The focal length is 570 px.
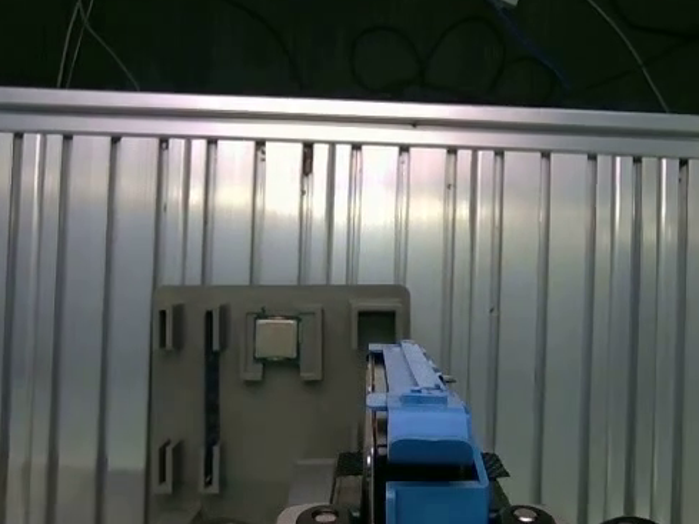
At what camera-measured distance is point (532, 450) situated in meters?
0.463

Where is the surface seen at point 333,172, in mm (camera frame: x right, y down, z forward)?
(-13, -75, 474)

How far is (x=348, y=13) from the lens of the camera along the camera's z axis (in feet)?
4.350

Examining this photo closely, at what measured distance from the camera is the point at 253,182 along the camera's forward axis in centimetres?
47.7

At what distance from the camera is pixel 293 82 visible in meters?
1.329

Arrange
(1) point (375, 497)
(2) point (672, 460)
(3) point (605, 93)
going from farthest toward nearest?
(3) point (605, 93)
(2) point (672, 460)
(1) point (375, 497)

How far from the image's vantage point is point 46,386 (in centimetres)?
47.3

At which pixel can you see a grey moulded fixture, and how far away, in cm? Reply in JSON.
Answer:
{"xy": [195, 481], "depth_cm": 46.1}

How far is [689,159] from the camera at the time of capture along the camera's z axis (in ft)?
1.531

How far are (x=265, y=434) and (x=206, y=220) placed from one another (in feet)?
0.598

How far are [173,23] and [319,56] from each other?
0.352 meters

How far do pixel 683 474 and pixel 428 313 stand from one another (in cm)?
25.6

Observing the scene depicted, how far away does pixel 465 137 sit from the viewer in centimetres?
47.0

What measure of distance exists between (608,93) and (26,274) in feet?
4.209

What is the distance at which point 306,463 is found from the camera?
45.8 centimetres

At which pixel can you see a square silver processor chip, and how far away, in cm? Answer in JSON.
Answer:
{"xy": [276, 339], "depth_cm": 45.0}

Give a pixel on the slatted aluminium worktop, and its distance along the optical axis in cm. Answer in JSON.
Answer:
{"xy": [608, 339], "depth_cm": 46.5}

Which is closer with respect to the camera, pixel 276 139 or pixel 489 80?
pixel 276 139

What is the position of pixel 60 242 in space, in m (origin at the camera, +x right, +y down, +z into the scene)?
(-0.239, -0.017, 0.479)
